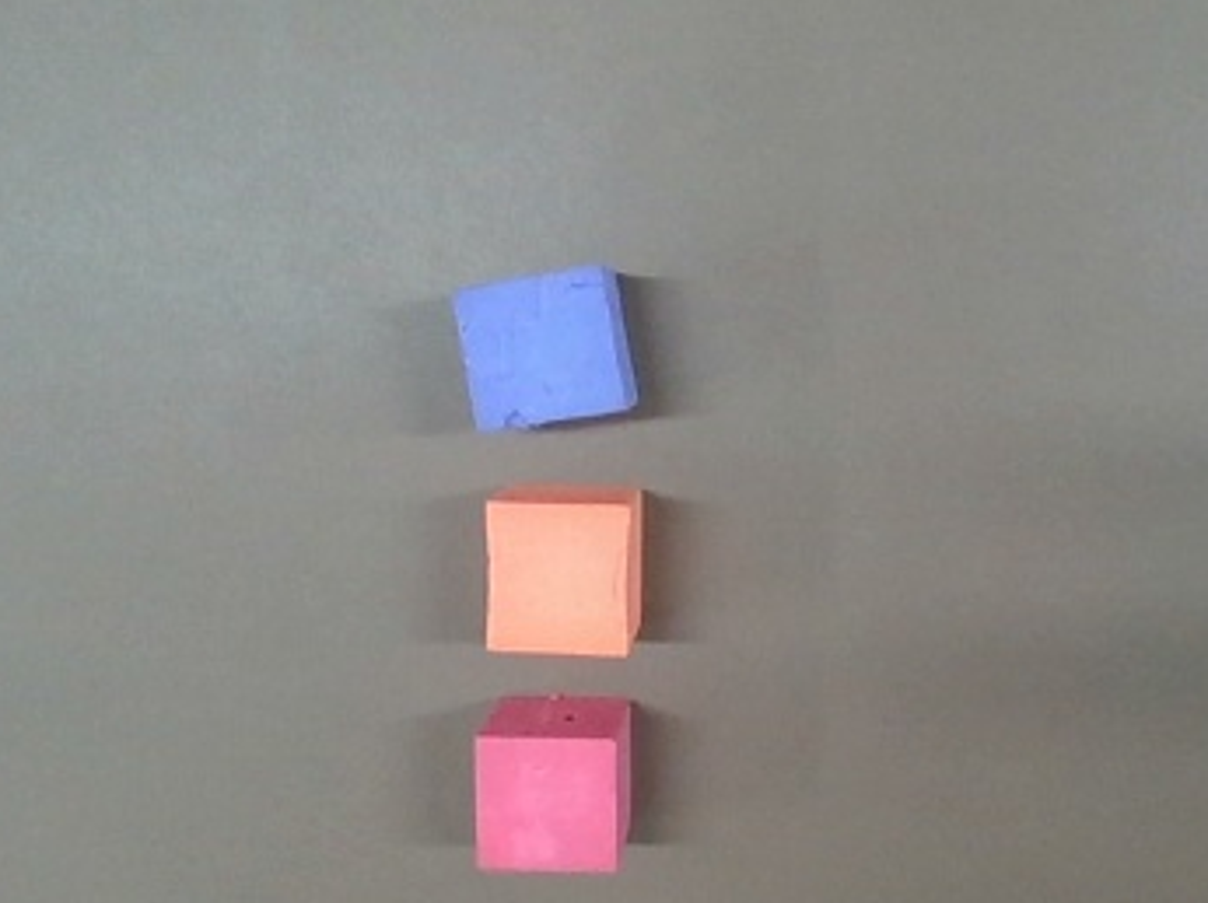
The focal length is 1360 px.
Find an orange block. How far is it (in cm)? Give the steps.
Location: (565, 540)
Edges: (565, 488), (565, 652)
Size in pixels = 652 - 488 = 164 px
Physical size: about 6.8 cm
Depth = focal length * physical size / size in pixels = 1360 * 6.8 / 164 = 56.4 cm
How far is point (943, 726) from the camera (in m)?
0.62
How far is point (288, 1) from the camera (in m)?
0.58
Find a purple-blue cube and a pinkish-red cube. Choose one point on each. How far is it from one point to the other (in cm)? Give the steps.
Purple-blue cube: pixel (540, 334), depth: about 54.4 cm
Pinkish-red cube: pixel (547, 750), depth: about 56.8 cm
Difference in the image plane: about 17.1 cm
Depth difference = 56.8 - 54.4 = 2.4 cm
Distance = sqrt(difference in the image plane^2 + depth difference^2) = sqrt(17.1^2 + 2.4^2) = 17.3 cm
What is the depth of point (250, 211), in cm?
59.6
